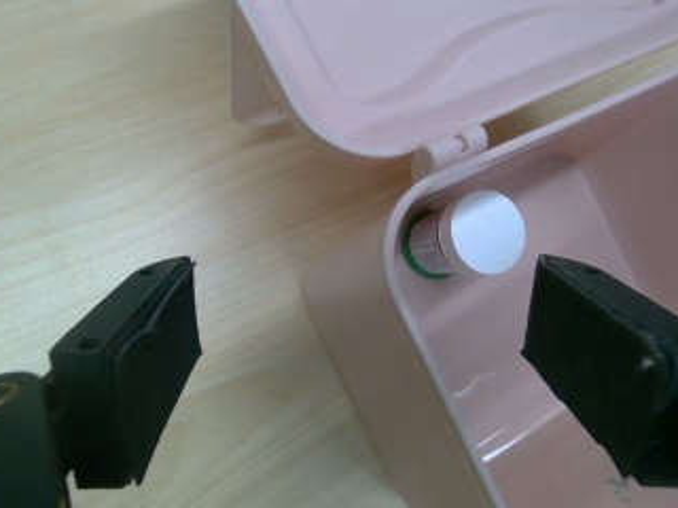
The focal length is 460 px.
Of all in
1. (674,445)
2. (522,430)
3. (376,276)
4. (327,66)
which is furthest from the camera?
(522,430)

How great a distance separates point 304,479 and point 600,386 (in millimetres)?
188

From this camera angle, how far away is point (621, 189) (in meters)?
0.29

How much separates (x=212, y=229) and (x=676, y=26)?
0.22 metres

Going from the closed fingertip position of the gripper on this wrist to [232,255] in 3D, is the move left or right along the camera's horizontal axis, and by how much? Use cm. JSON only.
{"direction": "left", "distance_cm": 6.0}

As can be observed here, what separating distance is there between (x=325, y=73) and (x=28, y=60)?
0.537ft

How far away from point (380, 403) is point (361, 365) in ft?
0.06

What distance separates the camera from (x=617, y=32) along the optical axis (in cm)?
19.3

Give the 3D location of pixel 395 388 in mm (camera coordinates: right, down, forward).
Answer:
(19, 47, 161)

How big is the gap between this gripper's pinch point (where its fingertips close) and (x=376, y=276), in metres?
0.02

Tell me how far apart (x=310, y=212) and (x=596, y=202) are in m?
0.19

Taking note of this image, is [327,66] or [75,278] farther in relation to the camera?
[75,278]

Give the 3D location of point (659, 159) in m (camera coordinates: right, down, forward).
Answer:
(0.180, -0.053, 0.265)

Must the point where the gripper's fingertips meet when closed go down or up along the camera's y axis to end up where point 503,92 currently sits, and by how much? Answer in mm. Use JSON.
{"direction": "up", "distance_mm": 63}

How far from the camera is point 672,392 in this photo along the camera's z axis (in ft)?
0.22

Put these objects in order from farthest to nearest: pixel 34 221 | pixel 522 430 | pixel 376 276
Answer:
pixel 522 430 → pixel 34 221 → pixel 376 276

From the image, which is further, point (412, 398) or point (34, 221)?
point (34, 221)

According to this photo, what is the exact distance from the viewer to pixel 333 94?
0.493 ft

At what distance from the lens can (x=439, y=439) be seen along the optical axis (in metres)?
0.14

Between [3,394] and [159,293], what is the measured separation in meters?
0.03

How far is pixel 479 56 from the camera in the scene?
17.0 centimetres

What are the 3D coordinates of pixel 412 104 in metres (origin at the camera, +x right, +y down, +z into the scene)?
(0.024, -0.050, 0.155)

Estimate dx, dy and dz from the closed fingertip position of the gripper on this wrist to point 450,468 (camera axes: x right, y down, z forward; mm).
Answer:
(30, 59, 30)

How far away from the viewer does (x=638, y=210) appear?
0.946 ft

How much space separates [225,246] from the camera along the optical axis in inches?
9.31

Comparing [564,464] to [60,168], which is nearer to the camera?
[60,168]

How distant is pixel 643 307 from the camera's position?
7.8 centimetres
